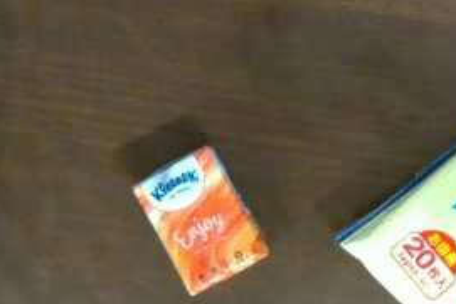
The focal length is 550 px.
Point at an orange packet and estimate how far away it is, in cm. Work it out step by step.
Position in the image: (206, 225)
Edges: (171, 164), (232, 274)
Size in pixels = sqrt((232 - 171)**2 + (274 - 164)**2) = 126 px
Physical size ~ 7.4 cm
Distance from the camera = focal length * physical size / size in pixels = 550 * 7.4 / 126 = 32.3 cm
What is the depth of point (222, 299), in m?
0.351
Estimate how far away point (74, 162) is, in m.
0.349
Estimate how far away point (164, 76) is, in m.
0.343
